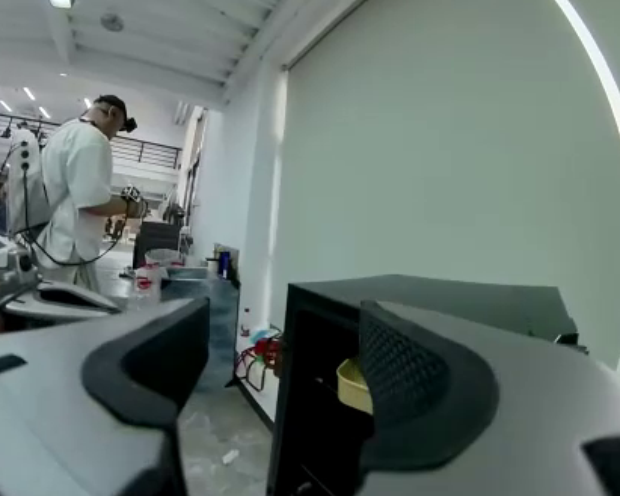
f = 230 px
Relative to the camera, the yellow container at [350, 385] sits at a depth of 34 cm.
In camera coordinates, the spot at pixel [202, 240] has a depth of 255 cm.
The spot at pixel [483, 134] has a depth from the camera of 61 cm.
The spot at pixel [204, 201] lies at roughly 267 cm from the camera.
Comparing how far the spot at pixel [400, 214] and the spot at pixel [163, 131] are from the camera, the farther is the spot at pixel [163, 131].
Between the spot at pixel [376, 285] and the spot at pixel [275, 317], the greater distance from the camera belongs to the spot at pixel [275, 317].
